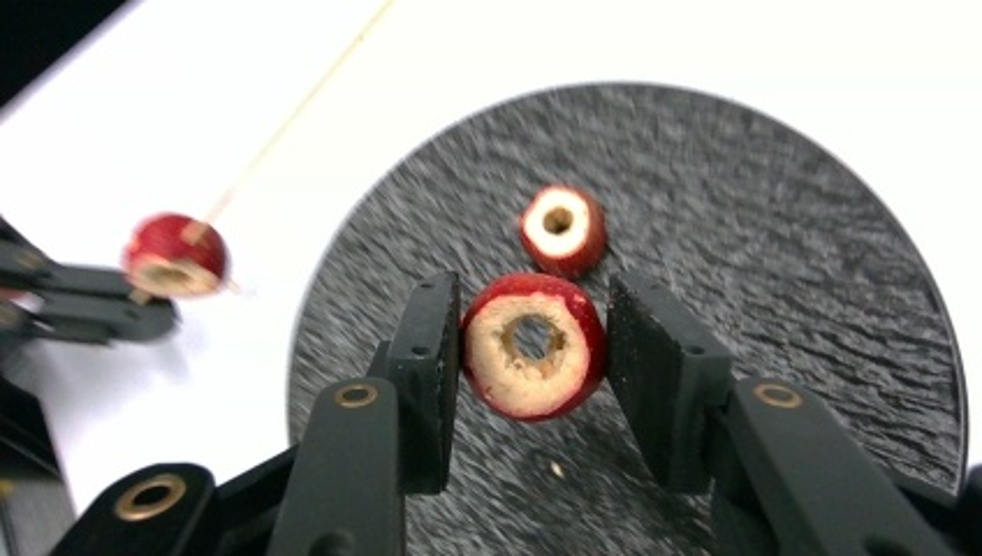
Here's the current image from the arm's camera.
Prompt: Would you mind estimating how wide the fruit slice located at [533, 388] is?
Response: approximately 23 mm

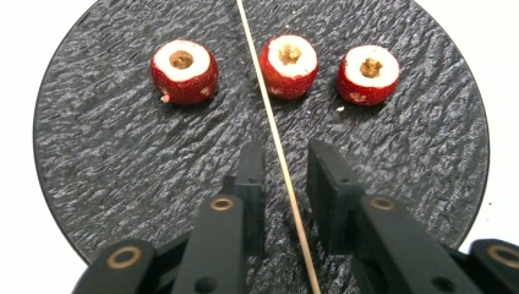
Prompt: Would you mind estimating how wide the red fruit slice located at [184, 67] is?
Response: approximately 30 mm

